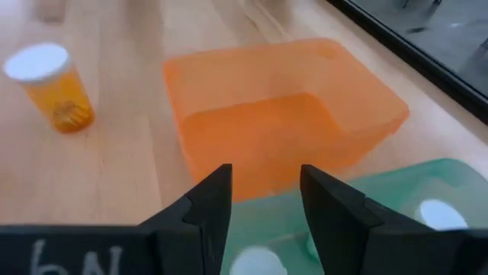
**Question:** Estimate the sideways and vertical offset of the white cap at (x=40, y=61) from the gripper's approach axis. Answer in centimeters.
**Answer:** left by 16.8cm, up by 4.4cm

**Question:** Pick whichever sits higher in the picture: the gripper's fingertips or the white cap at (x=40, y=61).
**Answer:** the white cap at (x=40, y=61)

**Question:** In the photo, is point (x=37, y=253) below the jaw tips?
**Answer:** yes

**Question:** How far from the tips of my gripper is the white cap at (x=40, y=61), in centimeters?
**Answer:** 20.2cm

